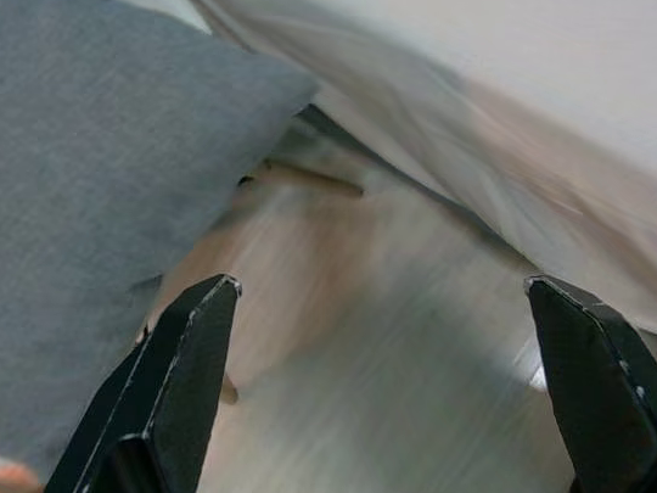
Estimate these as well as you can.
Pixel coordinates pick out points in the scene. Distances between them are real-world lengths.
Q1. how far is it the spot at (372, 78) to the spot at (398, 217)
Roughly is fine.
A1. Straight line: 44 centimetres.

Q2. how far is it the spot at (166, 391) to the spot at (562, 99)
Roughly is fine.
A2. Straight line: 22 centimetres.

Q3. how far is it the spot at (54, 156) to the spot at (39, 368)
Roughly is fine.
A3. Straight line: 10 centimetres.

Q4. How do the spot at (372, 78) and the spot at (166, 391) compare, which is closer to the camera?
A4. The spot at (166, 391) is nearer the lens.

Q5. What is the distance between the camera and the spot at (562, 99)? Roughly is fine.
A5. About 23 centimetres.

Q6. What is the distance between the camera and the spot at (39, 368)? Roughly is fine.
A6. 24 centimetres from the camera.

